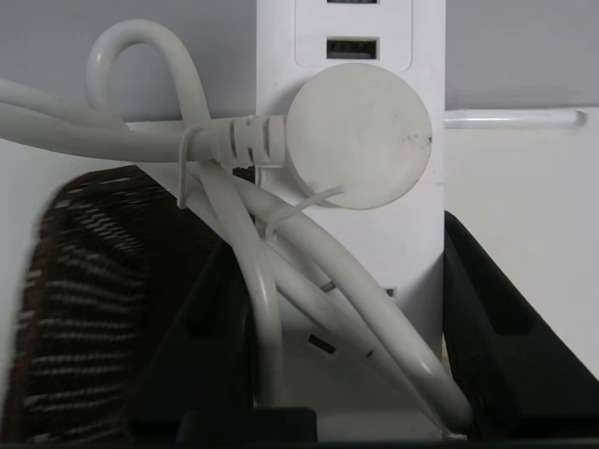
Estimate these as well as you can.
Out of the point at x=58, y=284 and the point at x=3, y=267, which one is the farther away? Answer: point at x=3, y=267
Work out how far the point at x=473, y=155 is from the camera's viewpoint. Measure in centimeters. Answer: 38.2
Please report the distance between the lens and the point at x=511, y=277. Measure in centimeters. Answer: 34.6
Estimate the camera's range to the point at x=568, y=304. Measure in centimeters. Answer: 34.0
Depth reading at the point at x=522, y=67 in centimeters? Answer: 37.1
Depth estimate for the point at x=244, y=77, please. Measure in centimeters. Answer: 38.8
